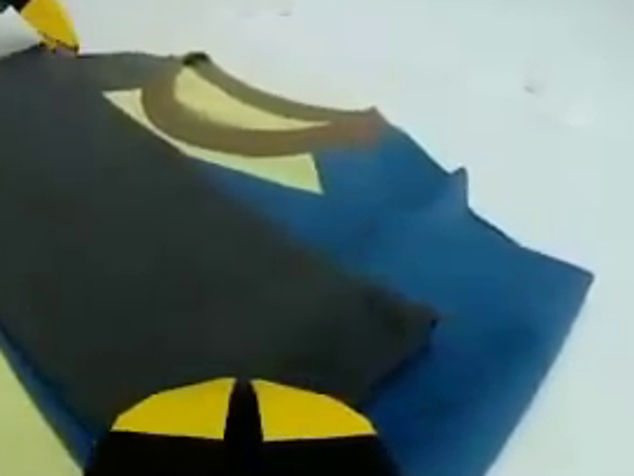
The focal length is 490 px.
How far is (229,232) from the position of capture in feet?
0.554

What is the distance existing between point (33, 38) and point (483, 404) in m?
0.407

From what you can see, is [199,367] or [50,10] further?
[50,10]

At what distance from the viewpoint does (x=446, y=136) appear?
0.233 metres

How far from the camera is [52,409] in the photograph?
0.378 feet

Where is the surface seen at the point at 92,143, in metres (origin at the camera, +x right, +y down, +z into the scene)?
(-0.103, -0.042, 0.207)

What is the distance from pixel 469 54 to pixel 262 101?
168mm

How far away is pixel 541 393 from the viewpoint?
0.431ft

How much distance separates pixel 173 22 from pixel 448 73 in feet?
0.721

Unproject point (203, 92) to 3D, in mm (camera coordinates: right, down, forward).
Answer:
(-60, -78, 251)

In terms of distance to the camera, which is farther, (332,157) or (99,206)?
(332,157)

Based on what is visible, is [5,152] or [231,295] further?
[5,152]

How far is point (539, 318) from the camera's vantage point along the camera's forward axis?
0.140 m

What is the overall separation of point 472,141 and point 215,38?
199 millimetres

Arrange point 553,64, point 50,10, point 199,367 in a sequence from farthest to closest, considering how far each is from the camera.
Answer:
point 553,64, point 50,10, point 199,367

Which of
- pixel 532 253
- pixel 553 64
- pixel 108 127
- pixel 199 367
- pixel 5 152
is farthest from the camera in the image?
pixel 553 64

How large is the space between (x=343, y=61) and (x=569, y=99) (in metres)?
0.150

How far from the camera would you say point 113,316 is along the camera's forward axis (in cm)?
13.8

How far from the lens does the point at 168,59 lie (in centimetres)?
28.1

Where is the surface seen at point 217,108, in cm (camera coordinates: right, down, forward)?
(-4.9, -6.5, 23.8)

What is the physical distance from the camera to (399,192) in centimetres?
18.9

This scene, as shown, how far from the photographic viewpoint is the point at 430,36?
345mm

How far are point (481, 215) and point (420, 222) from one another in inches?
1.26
